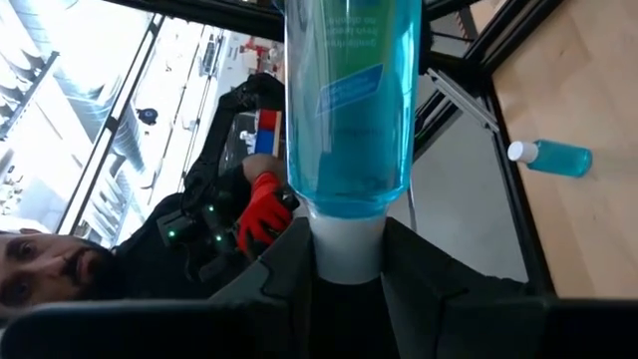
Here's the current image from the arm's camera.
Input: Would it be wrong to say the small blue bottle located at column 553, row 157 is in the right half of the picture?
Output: no
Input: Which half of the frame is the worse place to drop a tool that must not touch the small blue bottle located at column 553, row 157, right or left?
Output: right
